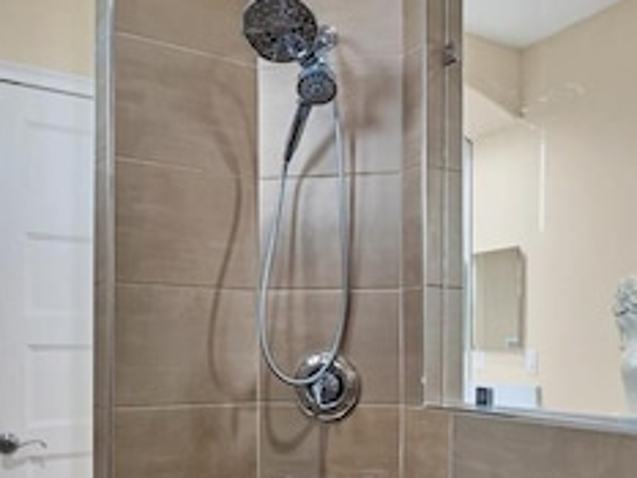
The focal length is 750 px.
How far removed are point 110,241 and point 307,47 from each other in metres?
0.65

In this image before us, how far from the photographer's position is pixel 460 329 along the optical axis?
6.07ft

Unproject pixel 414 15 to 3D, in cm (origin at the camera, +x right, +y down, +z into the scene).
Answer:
(25, -54, 191)

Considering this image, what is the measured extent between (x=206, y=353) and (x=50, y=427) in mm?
1052

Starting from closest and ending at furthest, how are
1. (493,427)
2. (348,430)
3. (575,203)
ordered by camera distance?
(493,427)
(348,430)
(575,203)

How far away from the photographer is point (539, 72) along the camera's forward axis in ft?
8.63

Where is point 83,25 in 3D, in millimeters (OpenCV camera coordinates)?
(-803, -725, 2859)

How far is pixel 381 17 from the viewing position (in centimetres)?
195

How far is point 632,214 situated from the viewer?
2581 mm

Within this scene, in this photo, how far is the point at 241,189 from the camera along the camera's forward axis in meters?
1.97

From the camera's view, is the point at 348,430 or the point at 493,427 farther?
the point at 348,430

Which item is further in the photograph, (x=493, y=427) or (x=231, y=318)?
(x=231, y=318)

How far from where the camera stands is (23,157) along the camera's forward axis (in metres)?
2.70

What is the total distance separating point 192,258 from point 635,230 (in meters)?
1.54

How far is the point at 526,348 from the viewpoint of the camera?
1.98 m

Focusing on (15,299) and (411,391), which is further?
(15,299)

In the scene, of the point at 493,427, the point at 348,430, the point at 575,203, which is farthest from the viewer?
the point at 575,203

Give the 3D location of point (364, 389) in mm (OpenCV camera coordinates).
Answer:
(123, 382, 1832)

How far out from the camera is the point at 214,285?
191 centimetres

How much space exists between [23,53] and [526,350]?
6.43ft

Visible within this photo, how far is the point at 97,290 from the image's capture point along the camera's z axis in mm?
1898

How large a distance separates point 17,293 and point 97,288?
0.87 metres

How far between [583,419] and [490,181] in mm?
891
